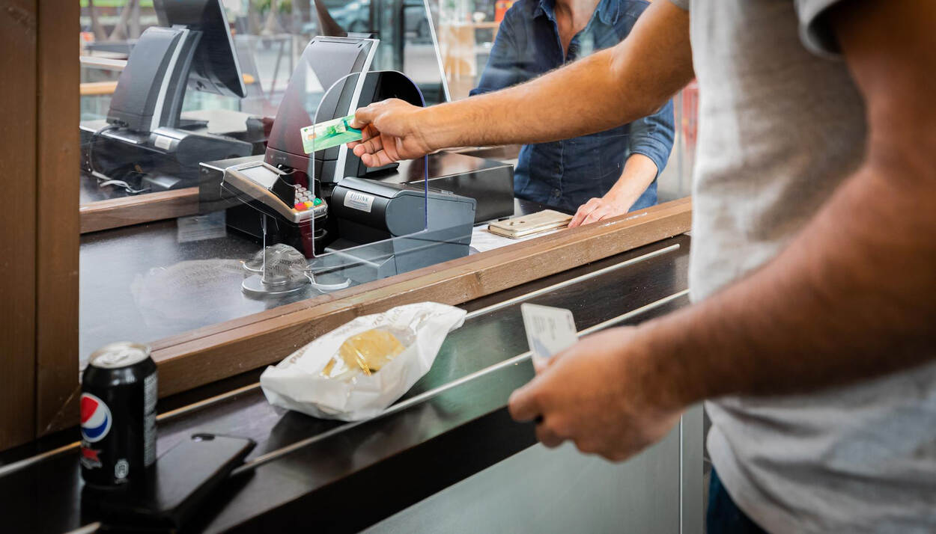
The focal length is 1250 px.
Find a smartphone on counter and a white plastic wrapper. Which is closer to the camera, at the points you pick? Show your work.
Smartphone on counter: at (530, 223), depth ≈ 180.9 cm
White plastic wrapper: at (362, 387), depth ≈ 126.6 cm
Comparison: 126.6 < 180.9
Closer: white plastic wrapper
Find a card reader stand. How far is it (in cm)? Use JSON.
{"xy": [277, 210], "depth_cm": 159.3}
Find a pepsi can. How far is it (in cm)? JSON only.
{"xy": [118, 415], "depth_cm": 113.0}
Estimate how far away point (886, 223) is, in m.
0.928
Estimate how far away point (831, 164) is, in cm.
101.3
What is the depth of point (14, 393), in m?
1.209
